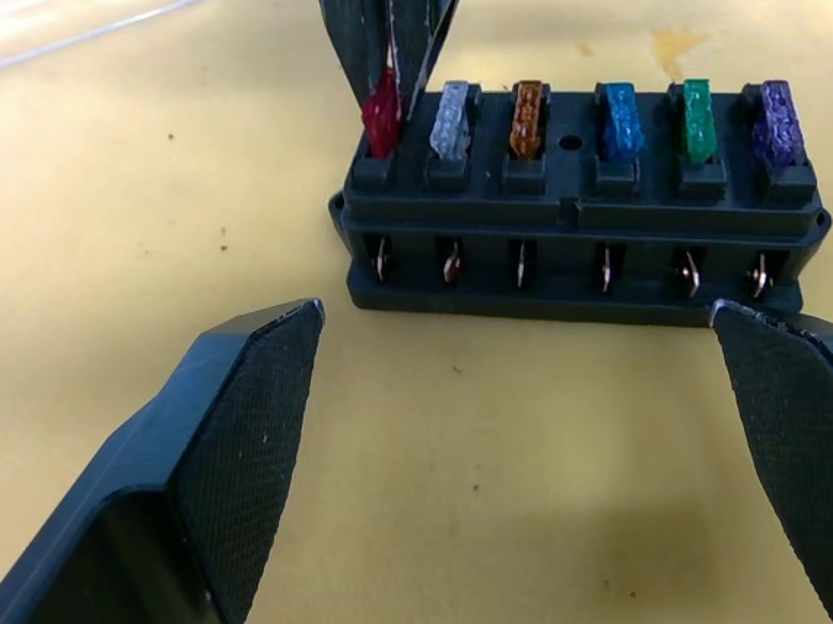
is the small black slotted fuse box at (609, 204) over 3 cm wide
yes
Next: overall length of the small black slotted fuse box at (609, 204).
10.3 cm
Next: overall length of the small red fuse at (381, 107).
1.4 cm
